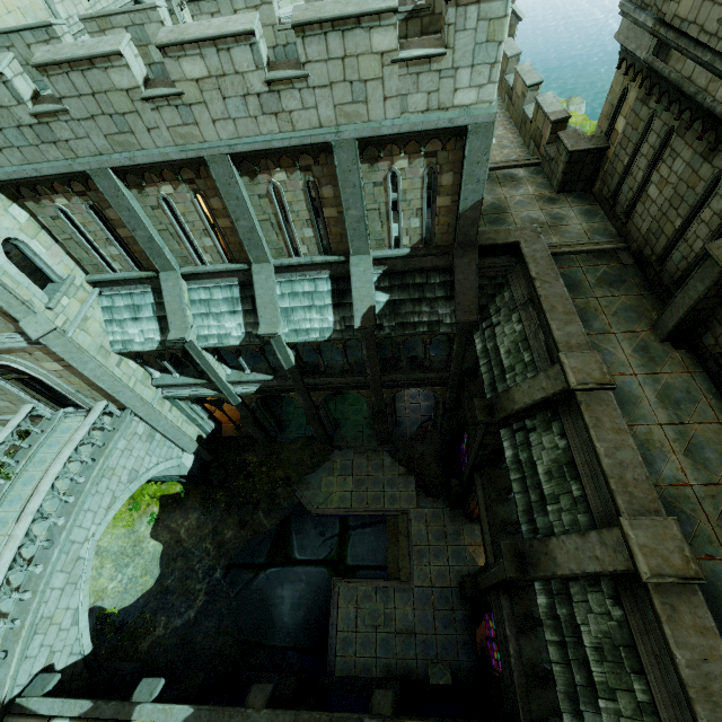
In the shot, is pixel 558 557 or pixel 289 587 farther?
pixel 289 587

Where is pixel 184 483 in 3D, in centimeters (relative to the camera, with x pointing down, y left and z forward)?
(636, 918, 1877)

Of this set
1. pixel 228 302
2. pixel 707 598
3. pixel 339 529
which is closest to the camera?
pixel 707 598

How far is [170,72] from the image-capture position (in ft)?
25.0

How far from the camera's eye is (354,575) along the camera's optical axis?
53.0ft

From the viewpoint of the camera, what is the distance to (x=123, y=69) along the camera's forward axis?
24.8 ft

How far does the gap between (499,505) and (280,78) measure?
40.7 ft

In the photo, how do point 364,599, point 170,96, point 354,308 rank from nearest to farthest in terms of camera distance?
point 170,96 < point 354,308 < point 364,599

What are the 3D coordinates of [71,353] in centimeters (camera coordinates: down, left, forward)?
(-24, 928, 1158)

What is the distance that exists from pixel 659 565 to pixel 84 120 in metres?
14.5

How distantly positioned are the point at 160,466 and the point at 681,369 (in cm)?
1886

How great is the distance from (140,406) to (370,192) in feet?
39.6

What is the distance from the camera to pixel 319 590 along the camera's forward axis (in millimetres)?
15992

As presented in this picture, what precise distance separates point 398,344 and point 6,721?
1523cm

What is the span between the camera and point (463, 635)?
46.9 ft

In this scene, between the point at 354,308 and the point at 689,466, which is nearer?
the point at 689,466

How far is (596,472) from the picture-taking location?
7465mm

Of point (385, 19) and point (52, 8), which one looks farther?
point (52, 8)

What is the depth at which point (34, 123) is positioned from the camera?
8453 millimetres

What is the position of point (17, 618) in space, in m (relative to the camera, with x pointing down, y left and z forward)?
(7.33, 9.77, 10.27)

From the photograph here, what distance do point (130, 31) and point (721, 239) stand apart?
594 inches

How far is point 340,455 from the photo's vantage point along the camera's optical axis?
63.0 feet

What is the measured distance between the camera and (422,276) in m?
11.8
